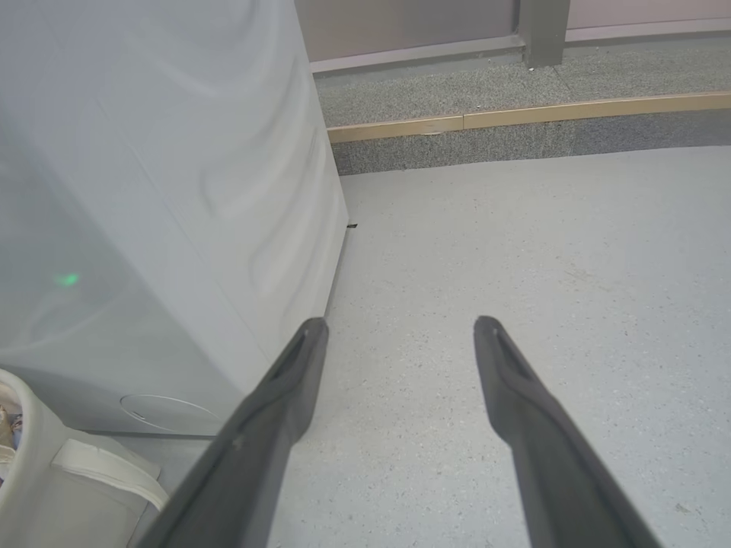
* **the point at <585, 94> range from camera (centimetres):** 76.0
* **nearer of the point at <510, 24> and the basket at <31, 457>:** basket at <31, 457>
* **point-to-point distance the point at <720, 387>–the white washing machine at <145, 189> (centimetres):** 62.3
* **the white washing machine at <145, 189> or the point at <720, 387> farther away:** point at <720, 387>
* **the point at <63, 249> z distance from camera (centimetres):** 24.1
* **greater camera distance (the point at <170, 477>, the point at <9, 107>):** point at <170, 477>
